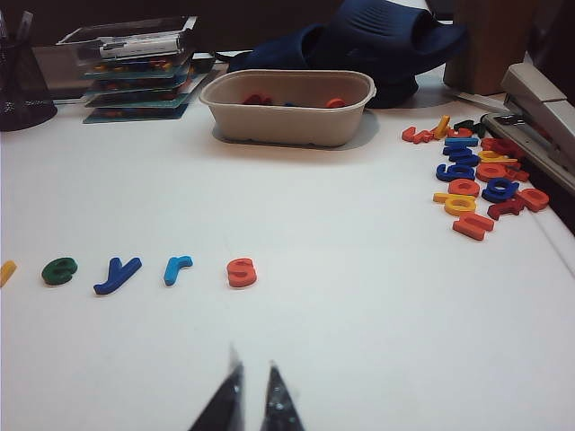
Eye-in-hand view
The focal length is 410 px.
| end effector tip to the pale tray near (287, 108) distance | 34 centimeters |
